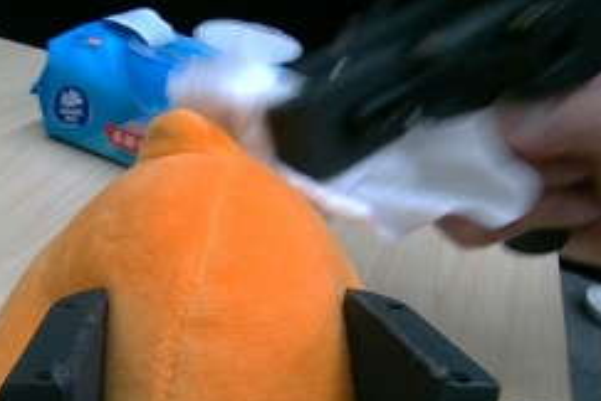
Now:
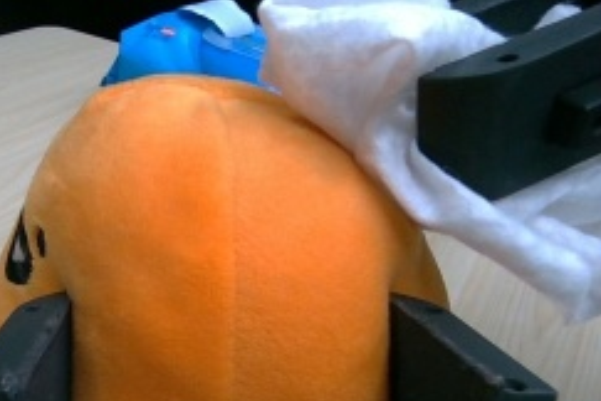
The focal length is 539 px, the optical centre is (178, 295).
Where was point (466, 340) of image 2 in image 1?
on the gripper
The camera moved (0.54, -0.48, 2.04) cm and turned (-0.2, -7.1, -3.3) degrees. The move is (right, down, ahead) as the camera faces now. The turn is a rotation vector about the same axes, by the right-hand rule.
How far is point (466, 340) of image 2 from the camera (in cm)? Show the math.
In image 1: it moves with the camera, so can't triangulate
Depth: about 7.6 cm
